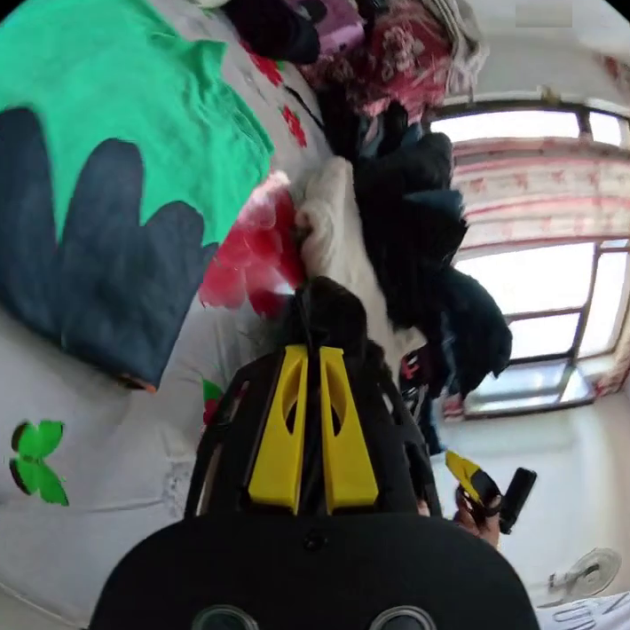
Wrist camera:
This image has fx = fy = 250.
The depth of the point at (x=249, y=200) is 24 centimeters.
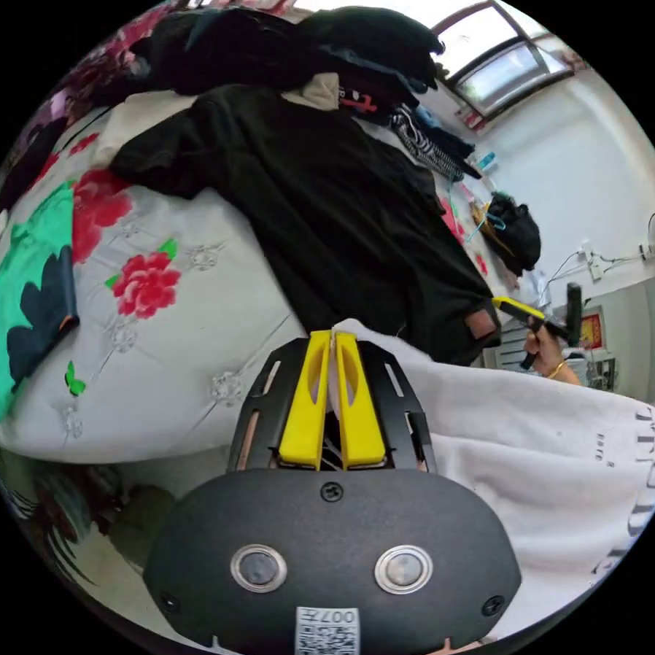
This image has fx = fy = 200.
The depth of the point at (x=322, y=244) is 26 centimeters.
